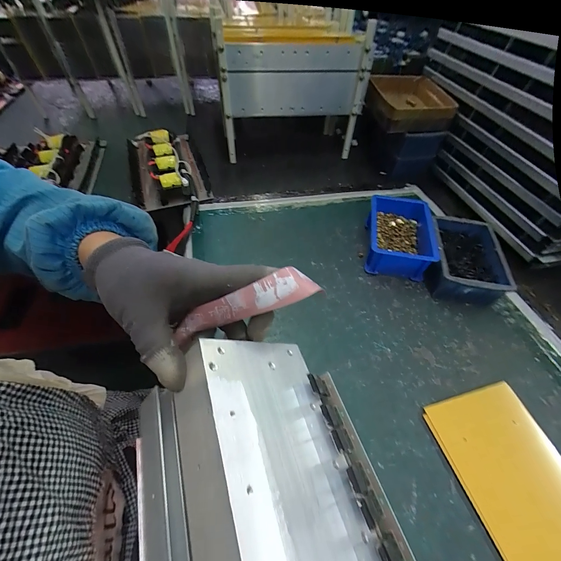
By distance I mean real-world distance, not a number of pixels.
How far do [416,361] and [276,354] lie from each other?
227 mm

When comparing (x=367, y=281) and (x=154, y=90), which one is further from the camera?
(x=154, y=90)

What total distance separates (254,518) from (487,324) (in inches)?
16.25

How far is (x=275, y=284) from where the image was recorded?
0.21 metres

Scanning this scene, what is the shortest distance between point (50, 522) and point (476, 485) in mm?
361

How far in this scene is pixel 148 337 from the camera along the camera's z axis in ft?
0.61

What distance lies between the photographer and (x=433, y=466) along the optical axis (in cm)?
28.9

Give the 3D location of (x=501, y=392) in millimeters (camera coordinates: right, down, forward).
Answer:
(261, 132, 328)

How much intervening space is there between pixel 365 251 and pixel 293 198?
7.76 inches

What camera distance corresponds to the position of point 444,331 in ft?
1.28

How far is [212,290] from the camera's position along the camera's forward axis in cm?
20.6

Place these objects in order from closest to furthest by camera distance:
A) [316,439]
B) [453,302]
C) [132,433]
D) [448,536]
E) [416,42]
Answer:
[316,439], [448,536], [132,433], [453,302], [416,42]

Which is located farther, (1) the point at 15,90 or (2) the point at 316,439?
(1) the point at 15,90

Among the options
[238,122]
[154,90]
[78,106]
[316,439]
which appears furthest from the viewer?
[154,90]

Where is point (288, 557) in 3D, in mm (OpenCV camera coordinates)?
(4, 137, 137)

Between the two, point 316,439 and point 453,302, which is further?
point 453,302

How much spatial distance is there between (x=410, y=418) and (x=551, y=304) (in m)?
0.32

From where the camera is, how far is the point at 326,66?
22.60 inches

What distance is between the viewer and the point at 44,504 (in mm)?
176

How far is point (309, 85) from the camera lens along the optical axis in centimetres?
65.8

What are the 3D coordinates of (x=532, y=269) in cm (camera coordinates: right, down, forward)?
(42.4, -1.8, 46.8)

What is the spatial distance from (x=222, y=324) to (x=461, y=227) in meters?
0.45

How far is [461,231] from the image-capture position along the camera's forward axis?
47.0cm
